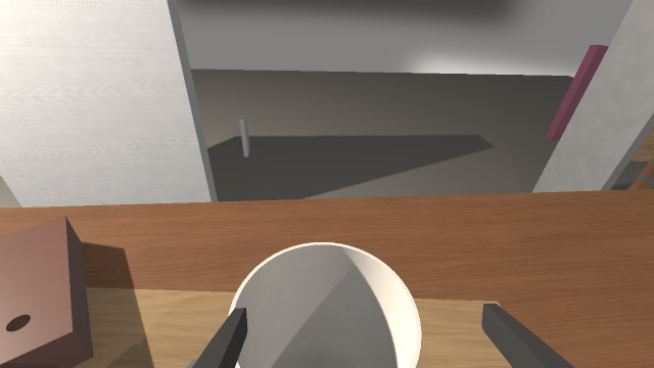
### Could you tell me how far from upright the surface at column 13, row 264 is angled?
90 deg.

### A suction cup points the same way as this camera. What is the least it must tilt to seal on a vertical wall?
34 deg.

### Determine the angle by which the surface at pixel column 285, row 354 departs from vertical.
3 deg.

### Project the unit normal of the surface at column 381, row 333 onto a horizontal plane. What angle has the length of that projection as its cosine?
1 deg.

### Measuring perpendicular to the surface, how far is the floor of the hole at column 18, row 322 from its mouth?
0.3 inches.

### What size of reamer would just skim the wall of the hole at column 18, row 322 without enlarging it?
0.5 inches.

